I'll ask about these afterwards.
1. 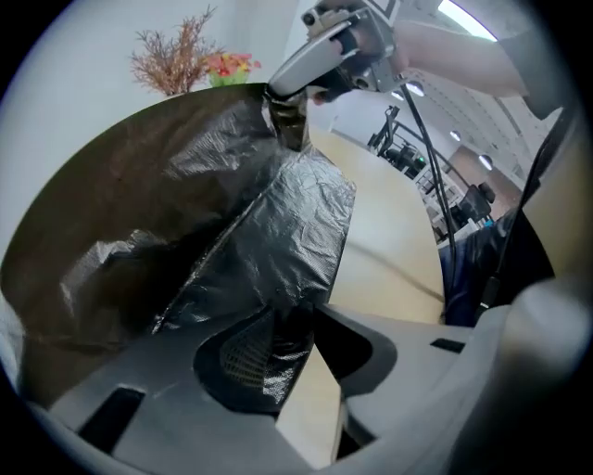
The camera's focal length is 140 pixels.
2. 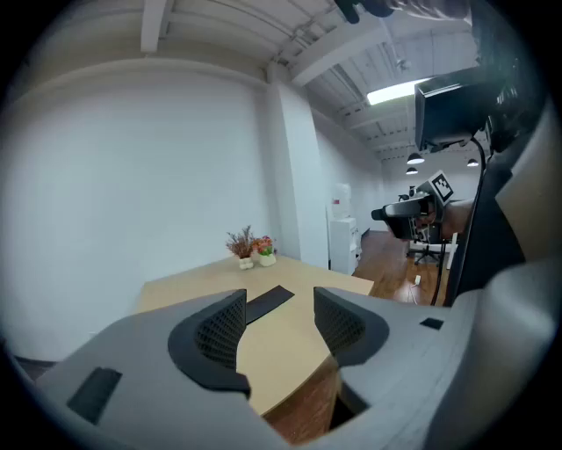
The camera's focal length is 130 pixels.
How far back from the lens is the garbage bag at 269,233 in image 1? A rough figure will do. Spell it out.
thirteen centimetres
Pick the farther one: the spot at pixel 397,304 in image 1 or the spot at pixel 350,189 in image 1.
the spot at pixel 350,189 in image 1
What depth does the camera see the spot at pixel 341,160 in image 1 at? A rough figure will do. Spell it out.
twenty-eight centimetres
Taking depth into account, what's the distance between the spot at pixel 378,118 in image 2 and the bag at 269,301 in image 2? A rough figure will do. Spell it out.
three hundred eighty-eight centimetres
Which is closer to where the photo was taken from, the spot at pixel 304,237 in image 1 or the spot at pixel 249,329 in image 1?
the spot at pixel 249,329 in image 1
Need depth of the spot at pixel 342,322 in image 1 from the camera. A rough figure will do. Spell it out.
seven centimetres
